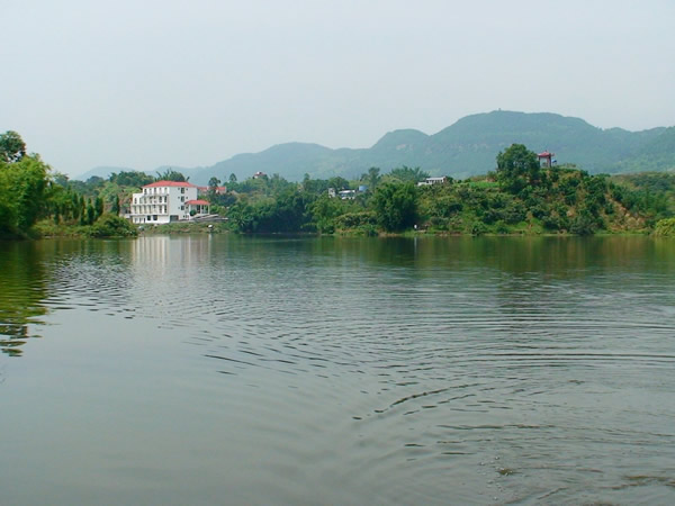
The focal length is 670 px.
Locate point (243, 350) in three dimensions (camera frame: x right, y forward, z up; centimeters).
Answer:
(-193, 1377, -200)

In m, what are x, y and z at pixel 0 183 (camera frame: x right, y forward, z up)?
(-29.23, 58.25, 6.00)

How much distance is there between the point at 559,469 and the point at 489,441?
107 cm

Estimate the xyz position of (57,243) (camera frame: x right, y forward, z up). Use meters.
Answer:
(-25.33, 60.84, 0.87)

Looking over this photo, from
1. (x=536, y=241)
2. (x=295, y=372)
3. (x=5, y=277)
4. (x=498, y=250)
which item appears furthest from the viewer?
(x=536, y=241)

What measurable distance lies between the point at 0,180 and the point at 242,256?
2750 cm

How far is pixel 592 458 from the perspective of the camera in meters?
7.72

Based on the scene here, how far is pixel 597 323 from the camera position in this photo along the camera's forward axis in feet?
55.2

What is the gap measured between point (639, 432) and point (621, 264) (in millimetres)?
28878

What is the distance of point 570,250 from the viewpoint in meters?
50.6

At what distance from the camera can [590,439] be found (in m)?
8.36

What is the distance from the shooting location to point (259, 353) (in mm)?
13438

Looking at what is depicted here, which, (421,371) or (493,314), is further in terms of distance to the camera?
(493,314)

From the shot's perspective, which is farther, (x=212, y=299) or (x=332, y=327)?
(x=212, y=299)

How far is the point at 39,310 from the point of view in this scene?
61.9 ft

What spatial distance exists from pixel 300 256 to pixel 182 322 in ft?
87.9

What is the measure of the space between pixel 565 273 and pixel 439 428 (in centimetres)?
2299

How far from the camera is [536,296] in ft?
71.9

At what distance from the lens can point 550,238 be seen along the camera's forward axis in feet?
248

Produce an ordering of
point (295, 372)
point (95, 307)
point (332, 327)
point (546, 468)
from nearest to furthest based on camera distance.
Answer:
1. point (546, 468)
2. point (295, 372)
3. point (332, 327)
4. point (95, 307)

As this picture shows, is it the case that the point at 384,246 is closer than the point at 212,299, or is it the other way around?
the point at 212,299

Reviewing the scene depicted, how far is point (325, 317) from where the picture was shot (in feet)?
57.9

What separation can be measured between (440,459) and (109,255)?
129ft
